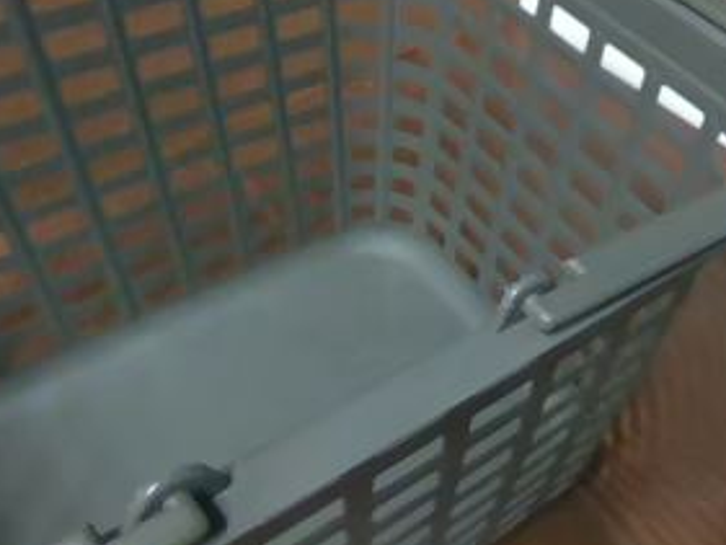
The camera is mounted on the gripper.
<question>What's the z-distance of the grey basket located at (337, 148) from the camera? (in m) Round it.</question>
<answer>0.53 metres from the camera.</answer>
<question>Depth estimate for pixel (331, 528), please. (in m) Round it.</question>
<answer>It's about 0.26 metres away.</answer>
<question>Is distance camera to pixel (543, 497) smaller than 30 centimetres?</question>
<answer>No.</answer>
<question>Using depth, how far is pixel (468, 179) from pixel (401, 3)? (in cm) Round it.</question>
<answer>That's roughly 10 centimetres.</answer>
